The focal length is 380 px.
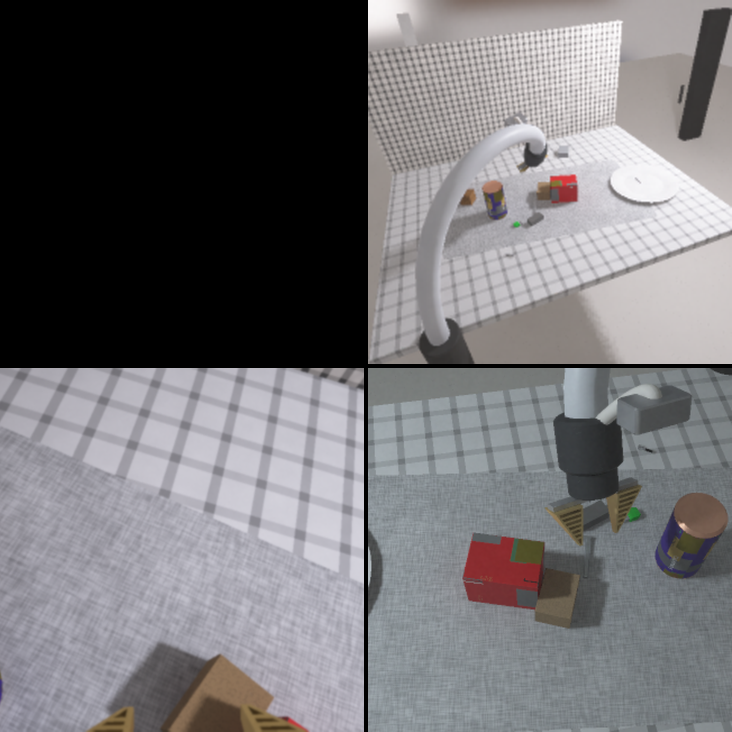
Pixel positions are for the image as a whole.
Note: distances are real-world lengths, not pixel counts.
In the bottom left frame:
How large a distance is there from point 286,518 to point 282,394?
0.17 metres

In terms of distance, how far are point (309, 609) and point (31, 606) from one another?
0.24m

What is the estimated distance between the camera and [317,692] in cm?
31.5

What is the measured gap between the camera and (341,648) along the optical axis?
1.100 ft

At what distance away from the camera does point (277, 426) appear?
0.43 metres

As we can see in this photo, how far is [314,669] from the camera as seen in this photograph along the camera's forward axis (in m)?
0.32

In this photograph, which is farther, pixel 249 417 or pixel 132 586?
pixel 249 417

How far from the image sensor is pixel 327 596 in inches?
13.93

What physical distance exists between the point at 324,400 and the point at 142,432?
0.23 meters

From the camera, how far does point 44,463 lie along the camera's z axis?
1.159 ft

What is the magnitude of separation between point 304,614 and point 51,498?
24.9 cm

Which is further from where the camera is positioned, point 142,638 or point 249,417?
point 249,417

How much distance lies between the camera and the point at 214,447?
40.1 cm

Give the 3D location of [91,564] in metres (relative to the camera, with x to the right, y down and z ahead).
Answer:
(-0.078, 0.013, 0.321)

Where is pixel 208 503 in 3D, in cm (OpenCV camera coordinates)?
(2.4, -4.5, 37.0)

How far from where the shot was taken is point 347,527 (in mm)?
391
